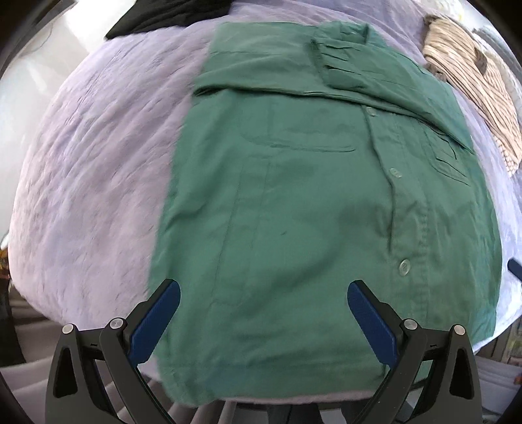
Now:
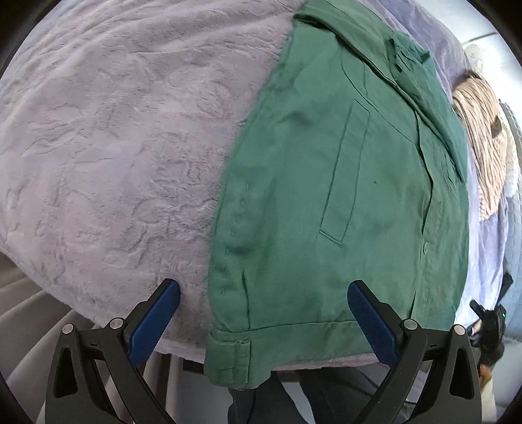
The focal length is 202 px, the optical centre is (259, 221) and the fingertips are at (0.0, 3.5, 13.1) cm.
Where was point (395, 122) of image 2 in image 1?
[320, 142]
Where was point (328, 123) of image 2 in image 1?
[218, 201]
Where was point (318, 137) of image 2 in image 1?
[209, 220]
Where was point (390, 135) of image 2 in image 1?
[308, 164]
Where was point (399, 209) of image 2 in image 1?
[329, 247]
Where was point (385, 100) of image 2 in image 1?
[303, 123]
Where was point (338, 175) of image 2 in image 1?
[228, 248]
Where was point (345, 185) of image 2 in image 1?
[238, 253]
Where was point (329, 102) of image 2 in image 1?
[212, 181]
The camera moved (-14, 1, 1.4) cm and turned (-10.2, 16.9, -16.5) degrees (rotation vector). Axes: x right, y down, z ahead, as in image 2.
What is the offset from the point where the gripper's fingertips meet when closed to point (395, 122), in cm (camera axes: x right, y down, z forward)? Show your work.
Same point in image 1: (320, 142)
Lens distortion: too large to triangulate
Depth by eye ≈ 17.9 cm
Right of the camera ≈ 16.2 cm
Down from the camera ≈ -11.9 cm
Offset = (right, down, depth) − fingertips = (16.2, -11.9, 17.9) − (0.0, 3.5, 13.1) = (16.2, -15.4, 4.8) cm
Would the fingertips close on that exact spot? no
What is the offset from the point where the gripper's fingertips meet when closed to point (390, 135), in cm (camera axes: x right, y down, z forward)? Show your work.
Same point in image 1: (308, 164)
Lens distortion: too large to triangulate
Depth by eye ≈ 16.9 cm
Right of the camera ≈ 14.1 cm
Down from the camera ≈ -9.3 cm
Offset = (right, down, depth) − fingertips = (14.1, -9.3, 16.9) − (0.0, 3.5, 13.1) = (14.1, -12.8, 3.8) cm
Would the fingertips close on that exact spot? no
